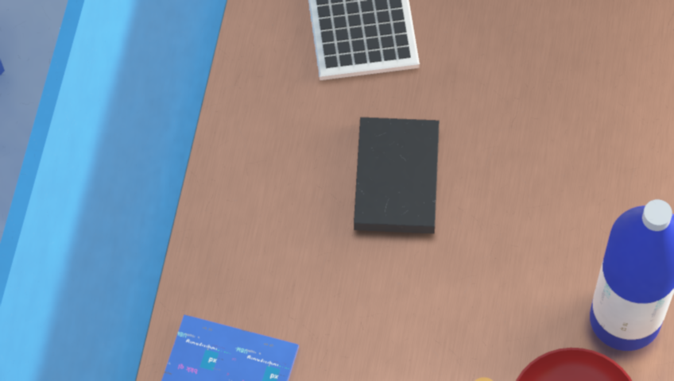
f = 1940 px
What distance is the bottle at column 635, row 278 from the camera at, in m? Answer: About 2.15 m.
Using depth, how far is the bottle at column 635, row 278 from the box at column 397, row 175, in m? Answer: The distance is about 0.40 m.
From where this photo was taken, how far away is the spot at column 376, row 177, in m? Answer: Maybe 2.43 m.
Which is the more faraway one, the box at column 397, row 175 or the spot at column 29, row 129? Answer: the spot at column 29, row 129
Give the 3D distance separating the spot at column 314, row 45 and the spot at column 219, row 339. I need it in m. Answer: Somewhere around 0.43 m.
Depth reading at the spot at column 314, row 45, in m? Answer: 2.54 m or so.
